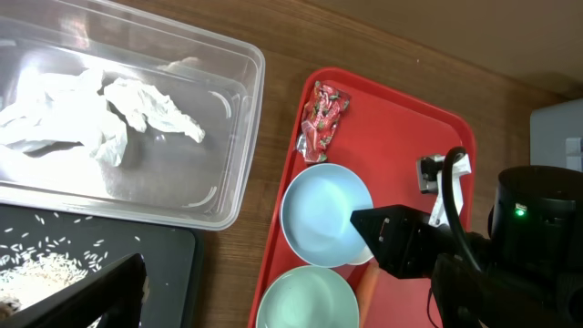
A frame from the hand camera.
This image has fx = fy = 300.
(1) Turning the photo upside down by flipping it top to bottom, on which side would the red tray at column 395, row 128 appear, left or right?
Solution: right
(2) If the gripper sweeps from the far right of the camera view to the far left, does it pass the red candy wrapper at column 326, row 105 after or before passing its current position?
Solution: before
